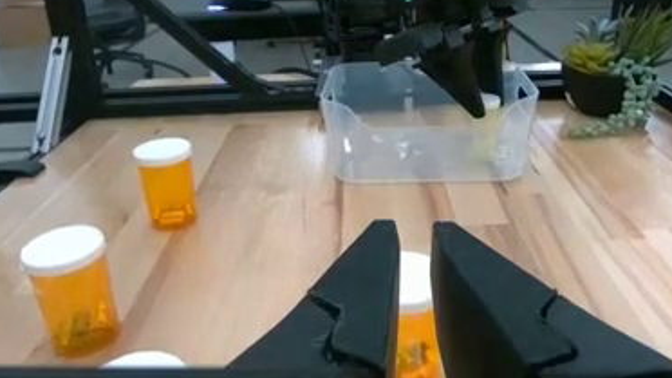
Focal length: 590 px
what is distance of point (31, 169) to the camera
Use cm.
The camera is 61.0cm from point (31, 169).
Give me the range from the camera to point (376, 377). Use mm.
Roughly 62mm.
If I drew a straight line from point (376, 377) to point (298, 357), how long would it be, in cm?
It comes to 0.8cm.
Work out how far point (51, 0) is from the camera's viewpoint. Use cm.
About 69.1cm from the camera.
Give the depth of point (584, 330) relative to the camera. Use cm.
Depth: 6.7cm.
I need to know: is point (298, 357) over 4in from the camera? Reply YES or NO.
NO
